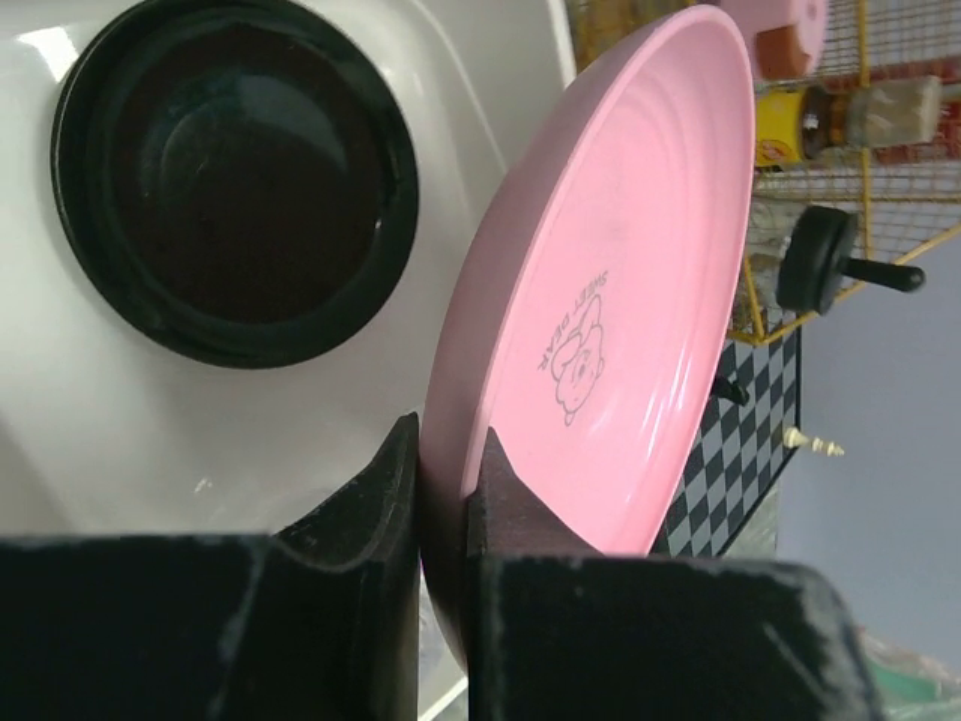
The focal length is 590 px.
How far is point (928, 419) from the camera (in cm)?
63.8
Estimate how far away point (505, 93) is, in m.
0.280
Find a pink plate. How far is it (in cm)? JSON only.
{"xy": [616, 271], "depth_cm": 19.5}
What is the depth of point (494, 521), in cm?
8.4
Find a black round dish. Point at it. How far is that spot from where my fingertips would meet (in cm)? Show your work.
Where the fingertips would meet: at (455, 434), depth ≈ 14.9 cm
Black round dish: at (233, 181), depth ≈ 23.4 cm
Forward = object depth − fingertip depth = 23.4 − 14.9 = 8.5 cm
Right of the fingertips ≈ -9.2 cm
Down from the fingertips ≈ -9.1 cm
Straight-line distance = √(forward² + right² + down²) = √(8.5² + (-9.2)² + (-9.1)²) = 15.5 cm
